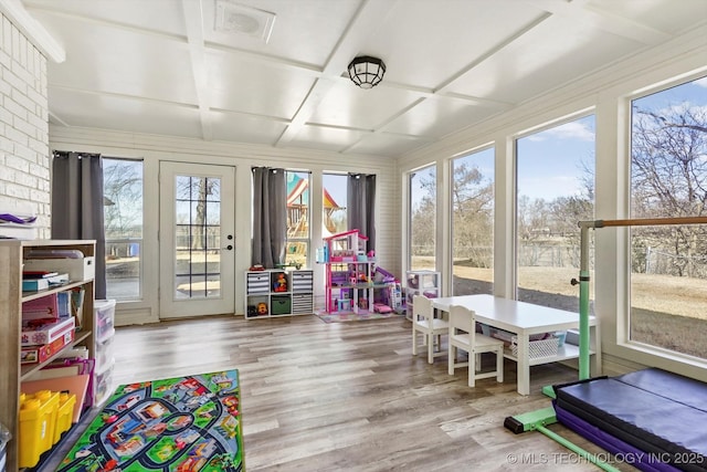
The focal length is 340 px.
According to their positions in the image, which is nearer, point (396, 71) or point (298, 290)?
point (396, 71)

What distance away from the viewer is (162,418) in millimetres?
2172

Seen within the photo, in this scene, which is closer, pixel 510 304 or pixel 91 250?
pixel 91 250

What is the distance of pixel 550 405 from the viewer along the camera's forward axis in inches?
91.8

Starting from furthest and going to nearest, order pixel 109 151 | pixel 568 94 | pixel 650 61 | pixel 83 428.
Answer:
pixel 109 151, pixel 568 94, pixel 650 61, pixel 83 428

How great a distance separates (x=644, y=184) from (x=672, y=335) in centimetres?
114

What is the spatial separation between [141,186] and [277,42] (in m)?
3.33

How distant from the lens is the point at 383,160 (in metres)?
5.91

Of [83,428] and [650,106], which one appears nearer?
[83,428]

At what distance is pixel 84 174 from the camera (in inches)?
167

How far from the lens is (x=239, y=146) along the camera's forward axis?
5.04 m

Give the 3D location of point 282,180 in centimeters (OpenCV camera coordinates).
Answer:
(-109, -84, 522)

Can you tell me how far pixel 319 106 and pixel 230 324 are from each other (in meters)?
2.95

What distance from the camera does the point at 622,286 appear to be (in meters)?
2.71

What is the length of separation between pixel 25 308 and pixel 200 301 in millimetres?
2857

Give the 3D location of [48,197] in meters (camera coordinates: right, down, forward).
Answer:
(-2.24, -0.28, 2.51)

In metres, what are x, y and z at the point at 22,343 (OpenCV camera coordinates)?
(-1.78, 0.58, 1.84)

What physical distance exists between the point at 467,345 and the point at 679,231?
174 centimetres

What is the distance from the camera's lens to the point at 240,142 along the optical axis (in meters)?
4.99

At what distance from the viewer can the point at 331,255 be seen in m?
5.16

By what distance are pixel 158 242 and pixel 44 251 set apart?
2505mm

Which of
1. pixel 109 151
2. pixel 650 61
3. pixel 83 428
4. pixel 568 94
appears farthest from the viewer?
pixel 109 151

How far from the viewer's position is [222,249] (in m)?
5.00
